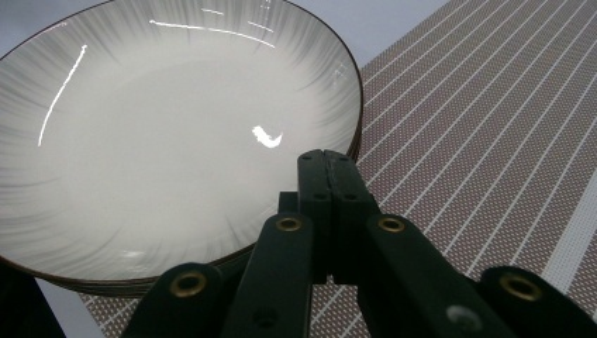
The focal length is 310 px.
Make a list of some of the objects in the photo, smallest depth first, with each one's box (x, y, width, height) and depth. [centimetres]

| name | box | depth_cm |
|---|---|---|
| white ceramic plate | [0, 0, 362, 283] | 18.3 |
| brown striped placemat | [82, 0, 515, 337] | 19.5 |

